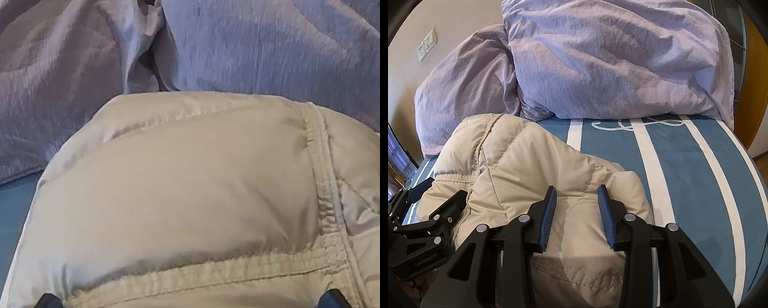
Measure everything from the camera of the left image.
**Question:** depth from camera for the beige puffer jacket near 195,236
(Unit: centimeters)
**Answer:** ~11.1 centimeters

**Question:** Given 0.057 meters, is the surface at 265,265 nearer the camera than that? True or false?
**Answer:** False

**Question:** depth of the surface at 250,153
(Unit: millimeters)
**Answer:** ~131 millimeters

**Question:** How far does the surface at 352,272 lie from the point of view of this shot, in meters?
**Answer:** ~0.109 meters

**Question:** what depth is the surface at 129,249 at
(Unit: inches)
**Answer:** ~4.3 inches

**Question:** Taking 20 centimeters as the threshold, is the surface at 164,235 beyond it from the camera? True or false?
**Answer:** False

